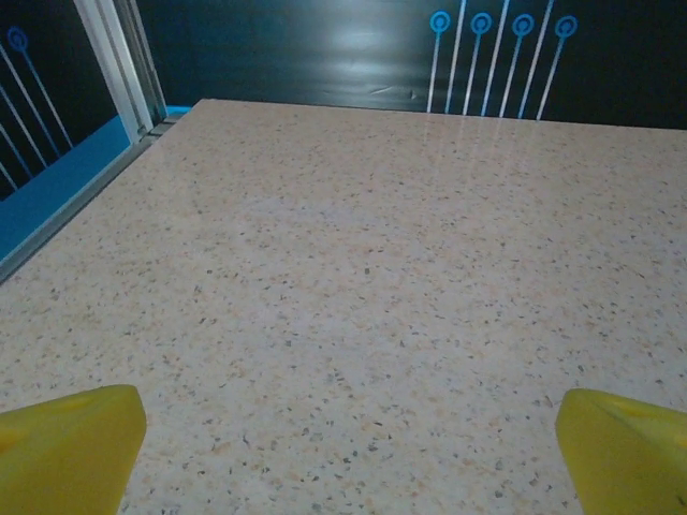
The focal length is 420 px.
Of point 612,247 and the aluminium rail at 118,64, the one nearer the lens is point 612,247.
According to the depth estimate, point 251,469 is 175 mm from the camera.
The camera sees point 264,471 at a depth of 175 mm.
